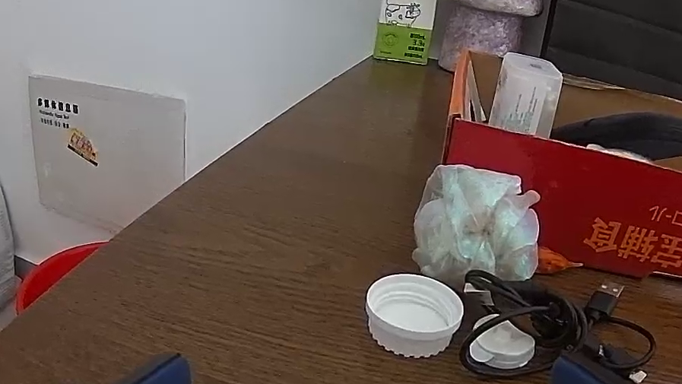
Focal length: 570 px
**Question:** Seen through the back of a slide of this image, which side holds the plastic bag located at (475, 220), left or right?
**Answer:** left

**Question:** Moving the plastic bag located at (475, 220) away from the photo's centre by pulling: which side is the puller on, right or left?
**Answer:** right

